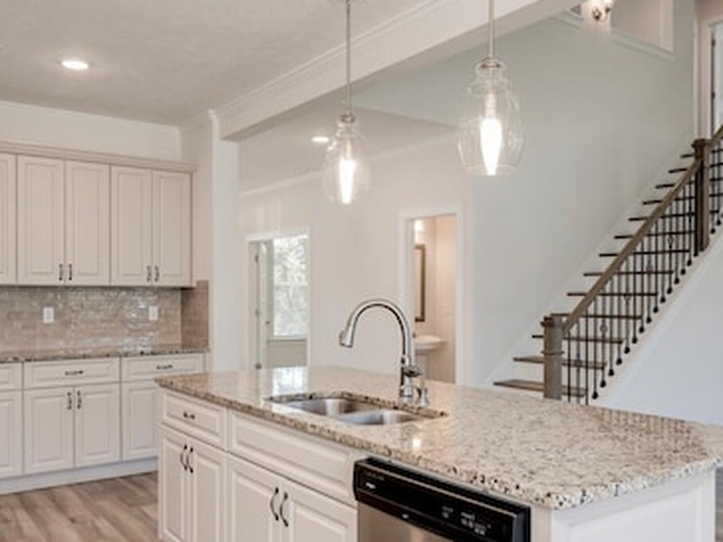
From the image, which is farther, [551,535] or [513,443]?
[513,443]

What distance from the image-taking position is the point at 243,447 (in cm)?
269

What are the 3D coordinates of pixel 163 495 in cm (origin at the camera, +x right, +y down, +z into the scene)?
(-97, 111, 341)

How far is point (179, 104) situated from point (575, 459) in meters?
4.30

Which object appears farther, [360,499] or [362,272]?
[362,272]

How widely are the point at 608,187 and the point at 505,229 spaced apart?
5.51ft

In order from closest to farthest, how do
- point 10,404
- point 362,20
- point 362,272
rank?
point 362,20
point 10,404
point 362,272

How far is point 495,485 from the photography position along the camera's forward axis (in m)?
1.57

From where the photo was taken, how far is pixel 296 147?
6.39m

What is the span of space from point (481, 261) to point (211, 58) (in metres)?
2.69

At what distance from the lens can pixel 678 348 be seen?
17.5 feet

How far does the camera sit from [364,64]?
3863mm

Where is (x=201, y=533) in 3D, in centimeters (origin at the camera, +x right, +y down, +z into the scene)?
(-69, 114, 300)

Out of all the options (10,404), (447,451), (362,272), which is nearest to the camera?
(447,451)

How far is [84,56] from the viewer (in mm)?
4186

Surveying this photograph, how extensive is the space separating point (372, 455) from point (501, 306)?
13.5 feet

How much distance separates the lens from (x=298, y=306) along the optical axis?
895 cm

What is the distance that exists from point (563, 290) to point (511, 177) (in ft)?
4.10

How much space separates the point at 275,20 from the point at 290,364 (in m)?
5.90

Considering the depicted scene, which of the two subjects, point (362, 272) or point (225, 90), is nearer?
point (225, 90)

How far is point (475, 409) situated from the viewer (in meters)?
2.50

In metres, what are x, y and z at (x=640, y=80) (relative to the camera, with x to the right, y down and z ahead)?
(2.89, -1.96, 7.39)

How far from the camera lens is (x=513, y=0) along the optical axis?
300 cm
